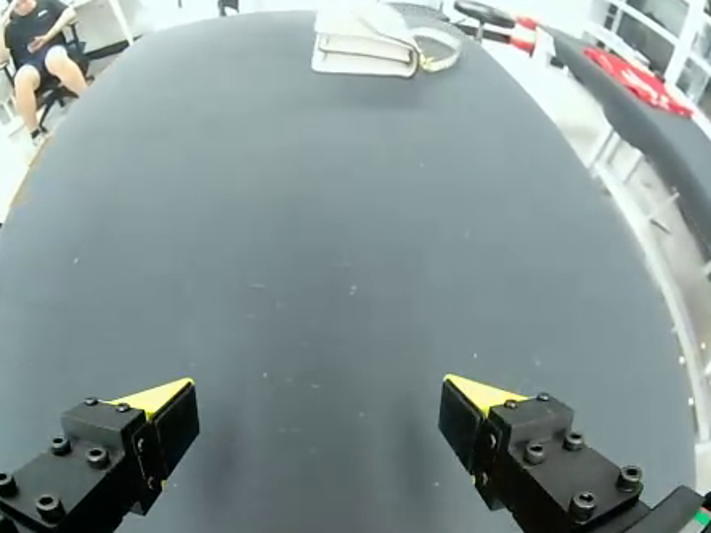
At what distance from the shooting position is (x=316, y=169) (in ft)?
0.921

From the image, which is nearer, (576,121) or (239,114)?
(239,114)

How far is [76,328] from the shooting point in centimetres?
17.8

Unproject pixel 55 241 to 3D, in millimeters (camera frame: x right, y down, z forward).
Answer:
(-263, -20, 213)

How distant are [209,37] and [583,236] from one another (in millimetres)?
637

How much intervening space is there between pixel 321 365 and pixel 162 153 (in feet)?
0.830

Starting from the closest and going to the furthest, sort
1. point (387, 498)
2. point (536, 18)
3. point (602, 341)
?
point (387, 498)
point (602, 341)
point (536, 18)

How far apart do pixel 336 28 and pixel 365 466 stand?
45.6cm

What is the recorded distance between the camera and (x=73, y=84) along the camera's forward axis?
4.379ft

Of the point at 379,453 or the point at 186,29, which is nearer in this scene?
the point at 379,453

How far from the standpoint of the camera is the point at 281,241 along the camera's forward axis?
0.777 ft

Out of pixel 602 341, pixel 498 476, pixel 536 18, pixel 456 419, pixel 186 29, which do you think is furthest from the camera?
pixel 536 18

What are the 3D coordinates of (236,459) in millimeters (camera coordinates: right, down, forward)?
(-62, 107, 156)

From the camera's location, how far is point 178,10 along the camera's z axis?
1.501 metres

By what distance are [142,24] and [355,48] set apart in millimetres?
3027

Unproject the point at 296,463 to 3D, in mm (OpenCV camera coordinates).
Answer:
(-29, 107, 160)

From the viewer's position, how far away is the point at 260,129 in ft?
1.010

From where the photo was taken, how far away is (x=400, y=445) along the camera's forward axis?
0.562 feet

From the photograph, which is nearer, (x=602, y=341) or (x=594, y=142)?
(x=602, y=341)

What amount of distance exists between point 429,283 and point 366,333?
0.190 feet

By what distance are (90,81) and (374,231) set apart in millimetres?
3027

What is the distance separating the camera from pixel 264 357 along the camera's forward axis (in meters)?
0.191

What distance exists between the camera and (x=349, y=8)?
0.380 m
